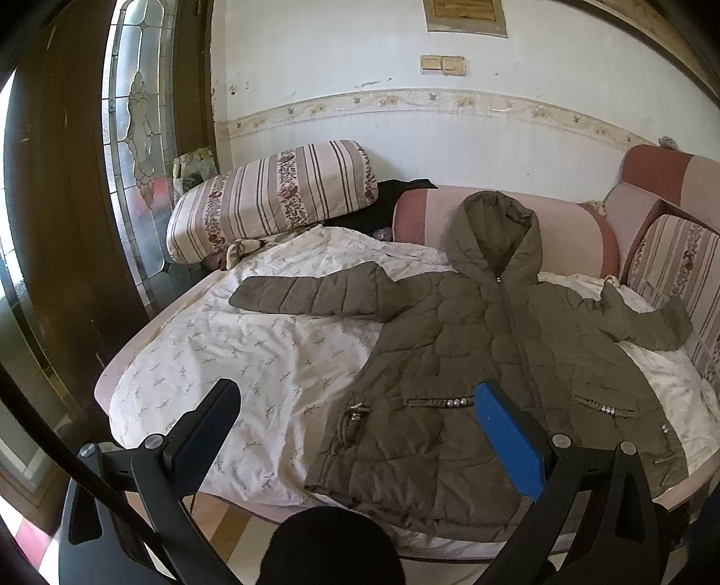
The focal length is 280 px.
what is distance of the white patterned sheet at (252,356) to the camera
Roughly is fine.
46 cm
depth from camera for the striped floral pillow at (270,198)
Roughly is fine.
80 cm
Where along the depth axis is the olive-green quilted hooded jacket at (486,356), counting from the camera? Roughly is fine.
41 cm
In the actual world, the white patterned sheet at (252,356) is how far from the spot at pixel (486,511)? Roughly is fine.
43 cm
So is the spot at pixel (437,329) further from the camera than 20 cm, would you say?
yes
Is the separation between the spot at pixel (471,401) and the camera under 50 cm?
yes
